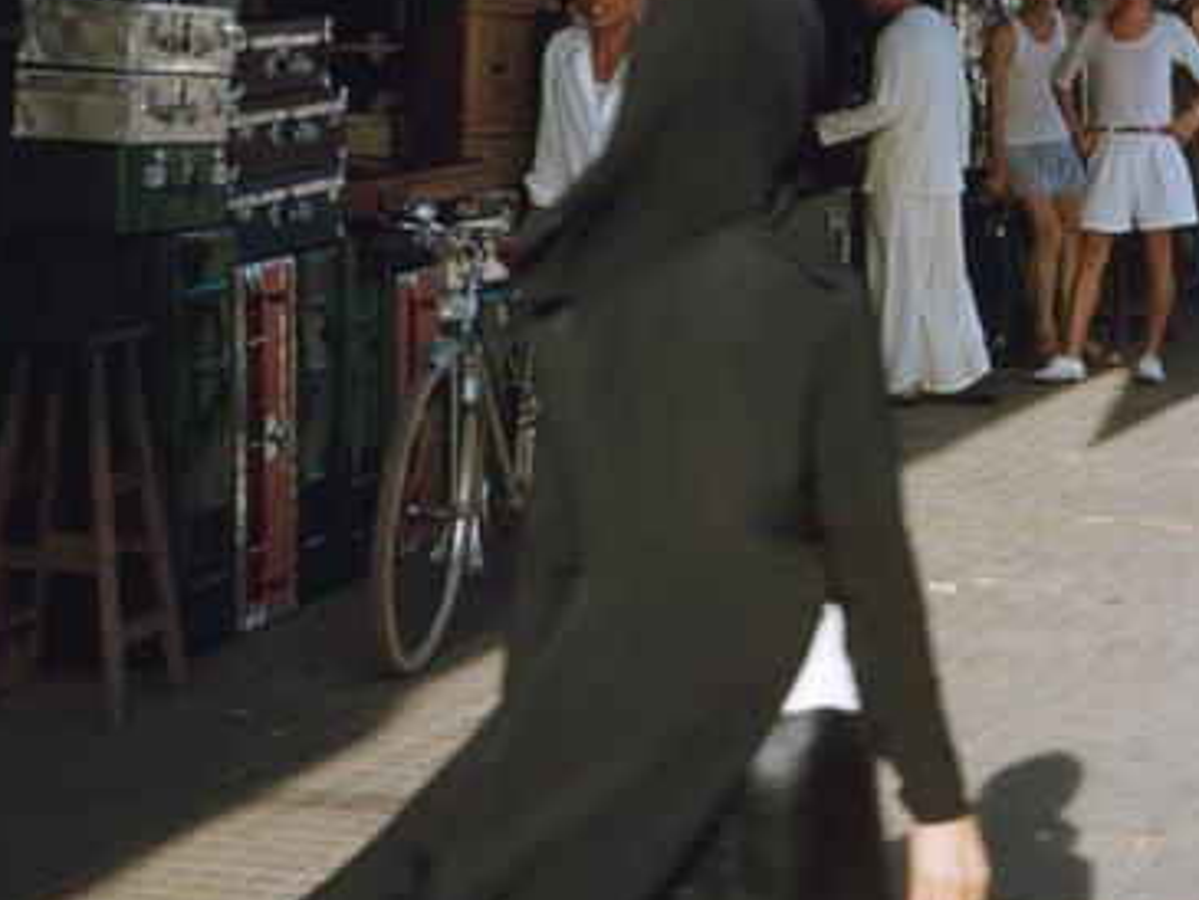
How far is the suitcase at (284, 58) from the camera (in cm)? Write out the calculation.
Opposite edges: (237, 63), (331, 63)
True size ≈ 25.4 cm
Size in pixels = 331 - 237 = 94 px
Focal length ≈ 2820 px
Distance from the camera = focal length × true size / size in pixels = 2820 × 25.4 / 94 = 762.0 cm
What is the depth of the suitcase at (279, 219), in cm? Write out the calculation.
Opposite edges: (231, 228), (343, 197)
True size ≈ 31.5 cm
Size in pixels = √((343 - 231)² + (228 - 197)²) = 116 px
Distance from the camera = focal length × true size / size in pixels = 2820 × 31.5 / 116 = 765.8 cm
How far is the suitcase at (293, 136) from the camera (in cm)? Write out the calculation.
Opposite edges: (228, 153), (345, 130)
True size ≈ 32.4 cm
Size in pixels = √((345 - 228)² + (153 - 130)²) = 119 px
Distance from the camera = focal length × true size / size in pixels = 2820 × 32.4 / 119 = 767.8 cm
